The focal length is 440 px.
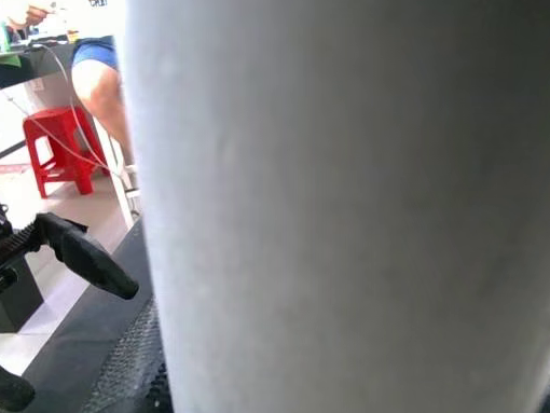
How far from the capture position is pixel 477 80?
0.139ft

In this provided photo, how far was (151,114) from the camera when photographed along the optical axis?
4.9cm

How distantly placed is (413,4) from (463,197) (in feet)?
0.065

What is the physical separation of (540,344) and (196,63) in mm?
54

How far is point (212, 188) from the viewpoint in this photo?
49mm

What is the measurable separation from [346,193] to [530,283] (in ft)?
0.080

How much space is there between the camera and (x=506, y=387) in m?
0.057

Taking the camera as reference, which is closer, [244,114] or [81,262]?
[244,114]

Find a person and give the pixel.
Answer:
(102, 78)

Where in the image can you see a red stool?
(64,147)

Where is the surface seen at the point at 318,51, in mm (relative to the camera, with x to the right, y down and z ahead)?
(4, -15, 42)

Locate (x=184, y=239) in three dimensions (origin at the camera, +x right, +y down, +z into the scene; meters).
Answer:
(-0.011, 0.004, 0.052)

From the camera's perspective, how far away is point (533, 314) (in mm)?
53

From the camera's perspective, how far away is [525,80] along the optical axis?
42mm

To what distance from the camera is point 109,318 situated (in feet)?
1.214

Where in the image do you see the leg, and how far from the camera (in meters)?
[349, 218], 0.047 meters

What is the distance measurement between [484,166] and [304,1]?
0.024 metres

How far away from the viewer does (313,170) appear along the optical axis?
0.151 ft

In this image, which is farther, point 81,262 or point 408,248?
point 81,262
